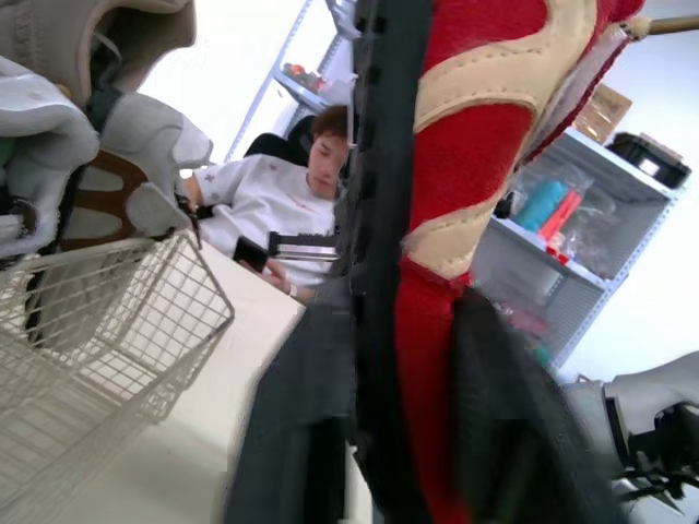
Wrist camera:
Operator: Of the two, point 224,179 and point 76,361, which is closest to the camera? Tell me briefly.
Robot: Closer: point 76,361
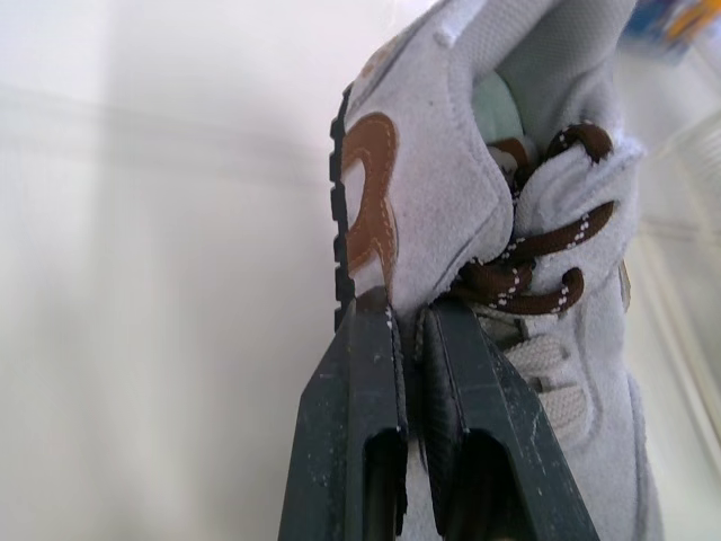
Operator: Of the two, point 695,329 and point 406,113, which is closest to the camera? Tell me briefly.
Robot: Closer: point 406,113
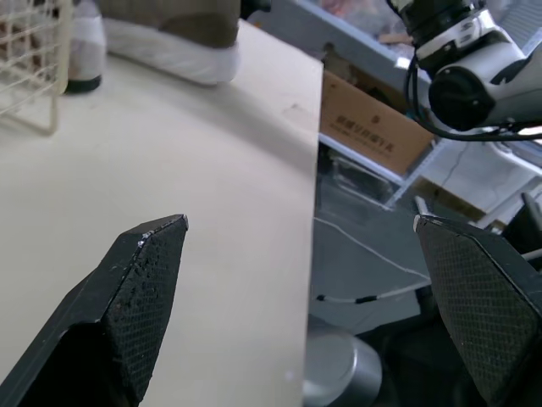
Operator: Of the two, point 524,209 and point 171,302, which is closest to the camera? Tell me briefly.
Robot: Closer: point 171,302
